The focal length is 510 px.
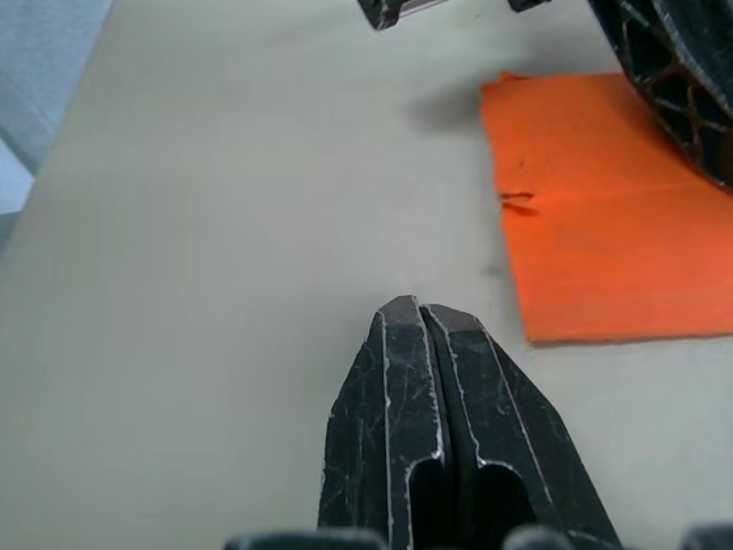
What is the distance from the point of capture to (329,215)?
119mm

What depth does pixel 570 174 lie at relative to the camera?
117 mm

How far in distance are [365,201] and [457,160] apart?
2.4 centimetres

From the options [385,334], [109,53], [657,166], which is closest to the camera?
[385,334]

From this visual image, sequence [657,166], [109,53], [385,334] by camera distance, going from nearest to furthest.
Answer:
[385,334] → [657,166] → [109,53]

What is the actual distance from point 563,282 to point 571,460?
2.03 inches

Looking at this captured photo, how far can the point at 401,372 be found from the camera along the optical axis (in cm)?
6.9

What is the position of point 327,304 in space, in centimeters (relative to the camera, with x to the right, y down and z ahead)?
(-0.8, 0.6, 10.7)

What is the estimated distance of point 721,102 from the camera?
9.6 centimetres

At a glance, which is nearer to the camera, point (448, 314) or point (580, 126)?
point (448, 314)

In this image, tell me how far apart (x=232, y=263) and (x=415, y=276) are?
1.59 inches

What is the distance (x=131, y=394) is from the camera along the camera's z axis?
9.9 centimetres

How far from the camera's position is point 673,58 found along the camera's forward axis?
9.9 centimetres

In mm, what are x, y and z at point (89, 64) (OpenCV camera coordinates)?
(-83, -63, 153)

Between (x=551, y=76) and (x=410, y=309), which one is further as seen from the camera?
(x=551, y=76)

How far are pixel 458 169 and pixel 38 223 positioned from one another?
0.100 m

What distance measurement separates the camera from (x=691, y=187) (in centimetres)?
10.8

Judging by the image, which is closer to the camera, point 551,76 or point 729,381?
point 729,381

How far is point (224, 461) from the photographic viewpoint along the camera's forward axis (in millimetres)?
90

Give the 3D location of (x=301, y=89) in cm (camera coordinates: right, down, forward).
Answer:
(-1.8, -5.0, 13.8)

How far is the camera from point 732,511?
0.265ft

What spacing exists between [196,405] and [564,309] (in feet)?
0.242
